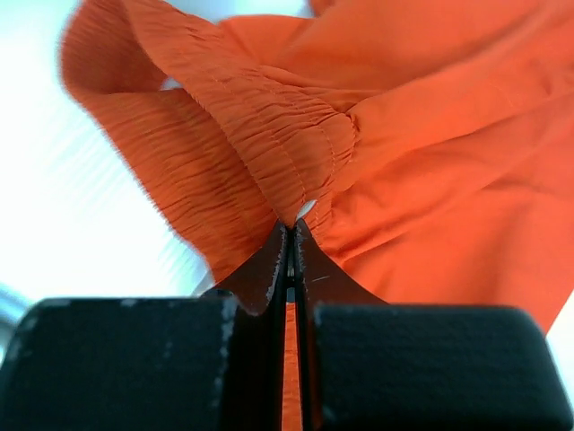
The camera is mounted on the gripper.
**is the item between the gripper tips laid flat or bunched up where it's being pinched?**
bunched up

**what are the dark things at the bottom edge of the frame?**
black gripper fingers

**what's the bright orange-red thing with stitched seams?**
a piece of fabric, maybe a garment

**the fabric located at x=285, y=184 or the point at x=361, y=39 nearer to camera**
The fabric located at x=285, y=184 is in front.

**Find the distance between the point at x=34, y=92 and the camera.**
The camera is 205 mm from the point at x=34, y=92.

